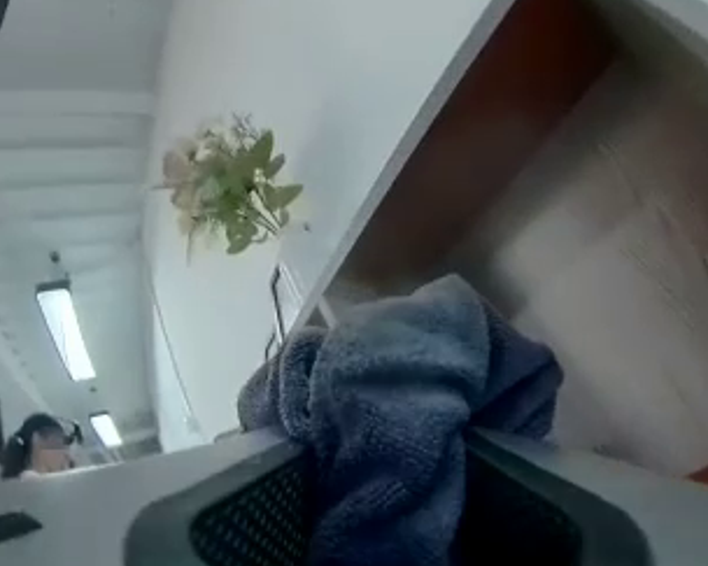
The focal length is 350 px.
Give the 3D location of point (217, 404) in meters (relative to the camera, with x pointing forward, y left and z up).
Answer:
(1.170, 0.468, -0.416)

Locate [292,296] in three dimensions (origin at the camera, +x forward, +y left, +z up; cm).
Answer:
(56.4, 9.8, -2.3)

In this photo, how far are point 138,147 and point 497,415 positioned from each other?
213.9 cm

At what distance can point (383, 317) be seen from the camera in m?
0.099

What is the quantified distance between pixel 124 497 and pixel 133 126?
2055mm

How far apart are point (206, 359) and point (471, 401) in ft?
4.010

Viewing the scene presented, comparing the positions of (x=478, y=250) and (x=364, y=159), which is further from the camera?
(x=364, y=159)

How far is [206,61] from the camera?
2.781 ft

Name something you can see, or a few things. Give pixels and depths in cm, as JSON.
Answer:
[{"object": "cloth", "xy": [385, 476], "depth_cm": 8.5}]

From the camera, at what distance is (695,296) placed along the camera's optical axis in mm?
178

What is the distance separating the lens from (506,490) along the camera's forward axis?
0.074 meters

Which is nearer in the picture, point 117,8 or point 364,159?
point 364,159

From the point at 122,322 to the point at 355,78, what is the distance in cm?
311.2

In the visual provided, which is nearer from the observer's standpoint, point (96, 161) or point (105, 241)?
point (96, 161)

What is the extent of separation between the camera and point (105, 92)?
4.434 feet

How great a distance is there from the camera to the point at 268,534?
0.263 feet

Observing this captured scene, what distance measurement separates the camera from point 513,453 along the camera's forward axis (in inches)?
3.13

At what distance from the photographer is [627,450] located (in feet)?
0.746
